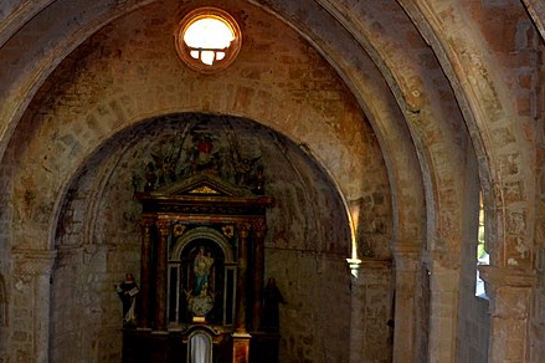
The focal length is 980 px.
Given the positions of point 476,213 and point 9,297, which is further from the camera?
point 9,297

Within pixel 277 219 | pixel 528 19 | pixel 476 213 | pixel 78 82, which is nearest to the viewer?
pixel 528 19

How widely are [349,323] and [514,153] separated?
8.00 m

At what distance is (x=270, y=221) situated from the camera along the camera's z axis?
57.3 feet

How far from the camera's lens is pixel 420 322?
1213cm

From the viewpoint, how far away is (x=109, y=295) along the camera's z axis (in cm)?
1719

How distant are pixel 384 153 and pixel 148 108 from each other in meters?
4.13

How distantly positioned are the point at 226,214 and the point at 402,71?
23.1ft

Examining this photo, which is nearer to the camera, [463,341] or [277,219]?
[463,341]

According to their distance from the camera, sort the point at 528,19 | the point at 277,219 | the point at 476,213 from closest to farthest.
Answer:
1. the point at 528,19
2. the point at 476,213
3. the point at 277,219

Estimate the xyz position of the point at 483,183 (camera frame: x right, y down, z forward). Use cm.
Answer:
(174, 1, 819)

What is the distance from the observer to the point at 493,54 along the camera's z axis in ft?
25.6

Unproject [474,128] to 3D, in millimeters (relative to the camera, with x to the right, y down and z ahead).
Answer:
(1618, -425, 7942)

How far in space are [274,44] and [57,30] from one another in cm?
369

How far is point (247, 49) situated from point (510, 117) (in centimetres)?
735

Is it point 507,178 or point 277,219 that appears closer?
point 507,178

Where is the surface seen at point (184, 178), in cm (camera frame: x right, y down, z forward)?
(-150, -5, 1669)

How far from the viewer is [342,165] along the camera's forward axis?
566 inches

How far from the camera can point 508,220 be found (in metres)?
7.89

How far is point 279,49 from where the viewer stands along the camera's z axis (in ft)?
48.0

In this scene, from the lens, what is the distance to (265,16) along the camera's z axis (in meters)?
14.6

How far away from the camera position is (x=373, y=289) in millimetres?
14496

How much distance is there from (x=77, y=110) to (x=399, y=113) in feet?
17.0
